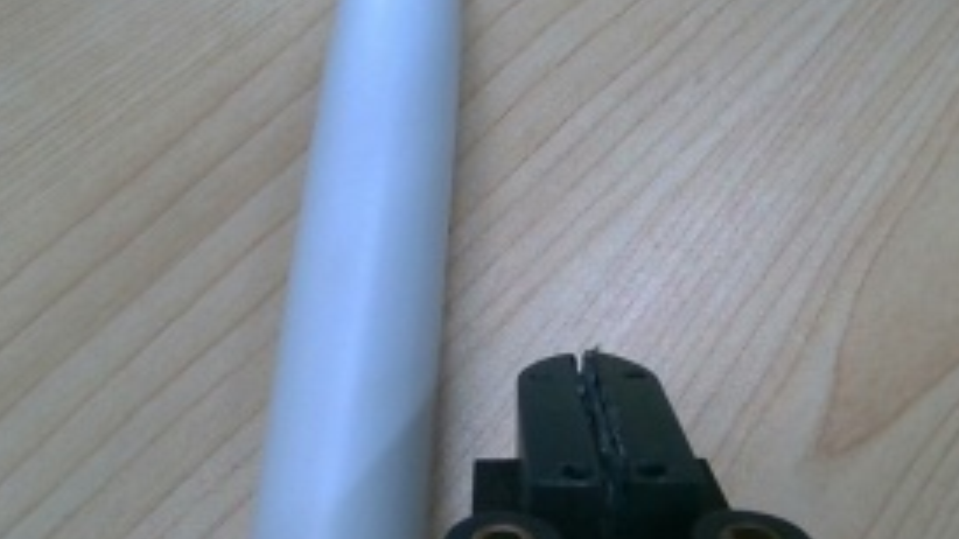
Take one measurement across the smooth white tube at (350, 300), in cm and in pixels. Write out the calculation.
Physical span ≈ 2.5 cm
Opposite edges: (287, 292), (439, 312)
Span in the image = sqrt((439 - 287)^2 + (312 - 292)^2) = 153 px
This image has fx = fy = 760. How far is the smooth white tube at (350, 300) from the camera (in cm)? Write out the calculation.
Distance = focal length * physical span / span in the image = 760 * 2.5 / 153 = 12.4 cm
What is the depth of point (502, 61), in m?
0.155
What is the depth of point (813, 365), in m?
0.131
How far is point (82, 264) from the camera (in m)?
0.143
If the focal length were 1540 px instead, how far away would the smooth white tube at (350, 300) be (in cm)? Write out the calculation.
Distance = focal length * physical span / span in the image = 1540 * 2.5 / 153 = 25.2 cm
